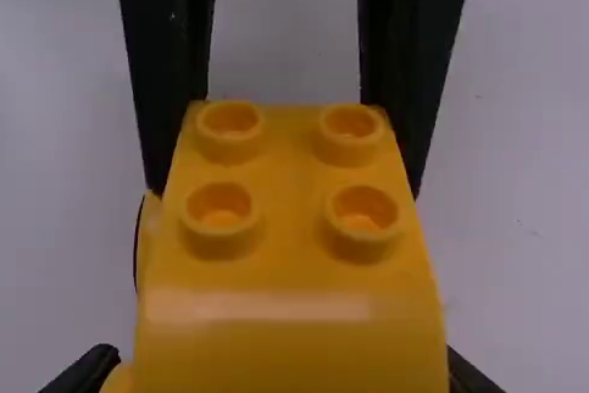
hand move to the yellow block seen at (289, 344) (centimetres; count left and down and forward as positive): -0.2, -3.2, -2.6
